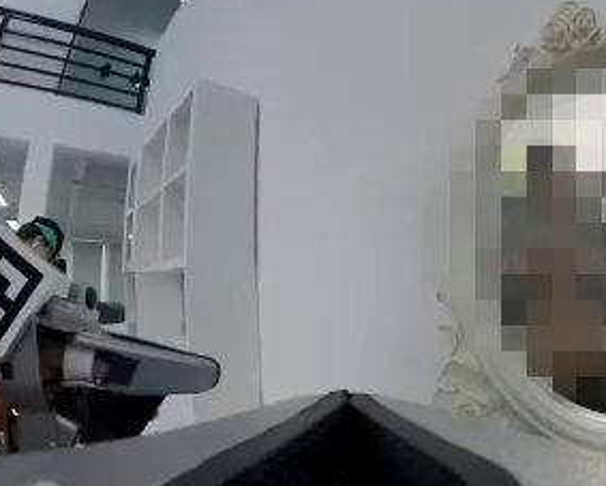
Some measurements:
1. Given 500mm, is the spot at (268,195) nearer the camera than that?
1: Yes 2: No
2
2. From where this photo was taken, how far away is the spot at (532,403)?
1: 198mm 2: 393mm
2
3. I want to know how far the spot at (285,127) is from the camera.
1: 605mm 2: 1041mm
2
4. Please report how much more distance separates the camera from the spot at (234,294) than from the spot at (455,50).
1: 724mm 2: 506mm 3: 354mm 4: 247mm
2
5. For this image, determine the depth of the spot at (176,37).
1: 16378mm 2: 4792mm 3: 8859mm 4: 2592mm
4
